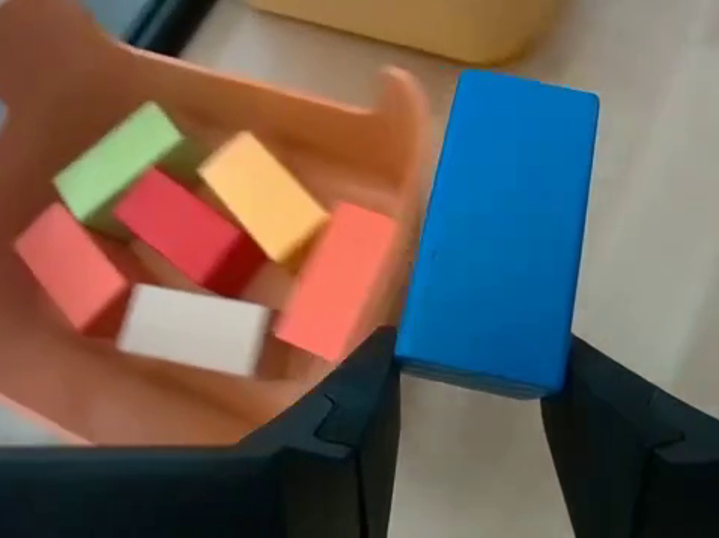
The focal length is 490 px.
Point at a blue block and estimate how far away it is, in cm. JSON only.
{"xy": [485, 328], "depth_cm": 8.3}
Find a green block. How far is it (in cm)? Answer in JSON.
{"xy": [143, 145], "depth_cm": 22.1}
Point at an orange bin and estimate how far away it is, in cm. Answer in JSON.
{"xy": [69, 78], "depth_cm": 22.4}
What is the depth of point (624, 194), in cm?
21.2
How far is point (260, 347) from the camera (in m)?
0.189
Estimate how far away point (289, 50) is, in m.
0.265
